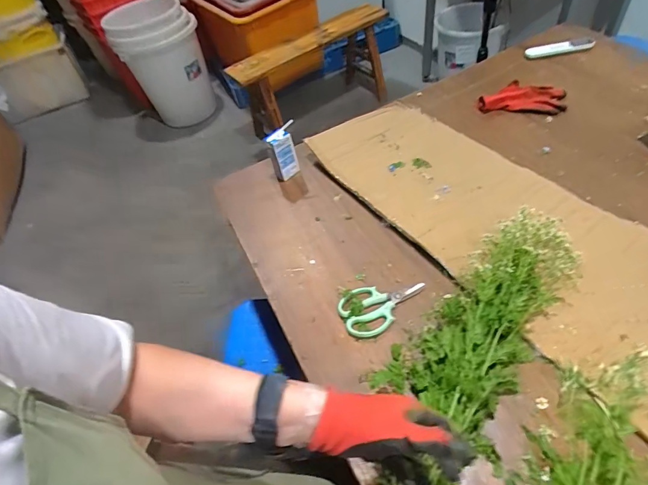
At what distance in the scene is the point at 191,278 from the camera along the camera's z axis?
5.647 feet

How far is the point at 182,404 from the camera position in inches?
14.59

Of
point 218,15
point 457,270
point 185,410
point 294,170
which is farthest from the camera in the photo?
point 218,15

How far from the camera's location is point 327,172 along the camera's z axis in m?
0.92

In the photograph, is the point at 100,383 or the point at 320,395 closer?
the point at 100,383

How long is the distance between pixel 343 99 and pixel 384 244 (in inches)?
78.56

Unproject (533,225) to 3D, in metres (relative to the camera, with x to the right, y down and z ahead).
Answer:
(0.374, -0.030, 0.704)

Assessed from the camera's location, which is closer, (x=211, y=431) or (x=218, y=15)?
(x=211, y=431)

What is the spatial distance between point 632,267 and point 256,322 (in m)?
0.79

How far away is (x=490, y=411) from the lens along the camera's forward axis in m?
0.55

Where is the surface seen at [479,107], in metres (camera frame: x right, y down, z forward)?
(0.423, -0.367, 1.071)

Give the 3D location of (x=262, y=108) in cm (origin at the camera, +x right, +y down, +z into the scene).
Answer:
(-34.2, -74.6, 219.6)

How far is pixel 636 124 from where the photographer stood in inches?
38.36

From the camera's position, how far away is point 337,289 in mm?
710

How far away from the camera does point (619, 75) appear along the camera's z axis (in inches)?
45.10

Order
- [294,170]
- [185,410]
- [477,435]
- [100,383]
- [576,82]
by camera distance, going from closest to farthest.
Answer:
[100,383] → [185,410] → [477,435] → [294,170] → [576,82]

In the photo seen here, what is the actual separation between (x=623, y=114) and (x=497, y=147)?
0.38 meters

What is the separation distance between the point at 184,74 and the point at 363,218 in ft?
6.97

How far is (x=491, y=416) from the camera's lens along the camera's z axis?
55.6 centimetres

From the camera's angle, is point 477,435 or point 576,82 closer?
point 477,435

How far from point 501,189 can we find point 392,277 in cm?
30.9

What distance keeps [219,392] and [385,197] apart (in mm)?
575

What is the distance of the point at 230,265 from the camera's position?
159.7 centimetres
